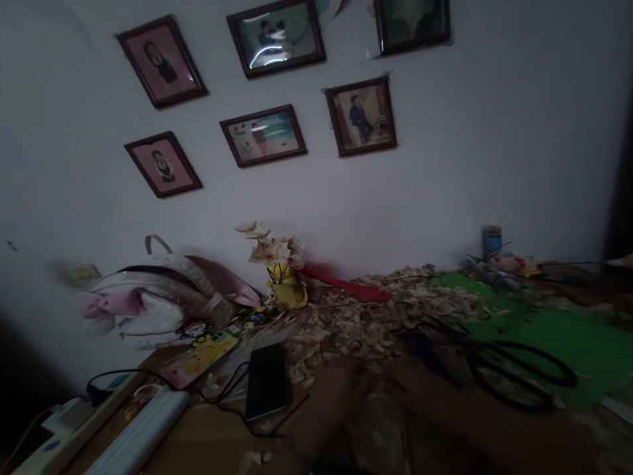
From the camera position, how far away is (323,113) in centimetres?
52.5

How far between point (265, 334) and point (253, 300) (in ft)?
0.626

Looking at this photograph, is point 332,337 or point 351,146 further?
point 351,146

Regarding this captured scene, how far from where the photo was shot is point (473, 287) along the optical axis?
55.1 cm

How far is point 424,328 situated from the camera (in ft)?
1.467

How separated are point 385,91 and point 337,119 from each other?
0.137 meters

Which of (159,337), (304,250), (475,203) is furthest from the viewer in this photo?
(475,203)

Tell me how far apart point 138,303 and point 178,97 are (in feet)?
2.194

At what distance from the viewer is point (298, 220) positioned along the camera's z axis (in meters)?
0.647

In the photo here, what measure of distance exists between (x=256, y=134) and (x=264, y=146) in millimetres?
42

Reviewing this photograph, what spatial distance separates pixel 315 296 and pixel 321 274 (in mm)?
93

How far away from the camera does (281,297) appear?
1.980 ft

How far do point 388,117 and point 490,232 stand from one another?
1.666ft

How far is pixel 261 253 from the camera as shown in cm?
41.2

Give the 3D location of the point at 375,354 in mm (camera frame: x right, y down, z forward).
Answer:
(116, 308, 411)

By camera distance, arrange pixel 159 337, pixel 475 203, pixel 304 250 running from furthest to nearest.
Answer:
1. pixel 475 203
2. pixel 159 337
3. pixel 304 250

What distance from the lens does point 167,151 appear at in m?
0.581

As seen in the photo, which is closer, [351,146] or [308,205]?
[351,146]

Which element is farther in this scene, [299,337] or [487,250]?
[487,250]

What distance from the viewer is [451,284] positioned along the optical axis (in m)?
0.564

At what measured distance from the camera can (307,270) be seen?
0.582m

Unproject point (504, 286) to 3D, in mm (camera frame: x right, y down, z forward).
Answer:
(497, 173, 546)

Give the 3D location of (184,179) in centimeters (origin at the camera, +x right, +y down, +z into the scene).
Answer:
(-38.8, -22.8, 60.7)
